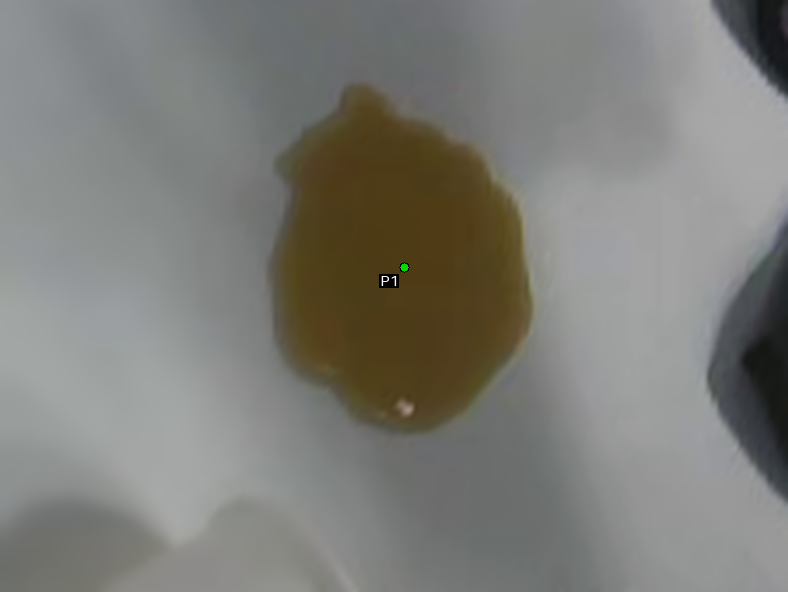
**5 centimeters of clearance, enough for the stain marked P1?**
nope

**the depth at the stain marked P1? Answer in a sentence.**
From the lens, the stain marked P1 is about 36.8 centimeters away.

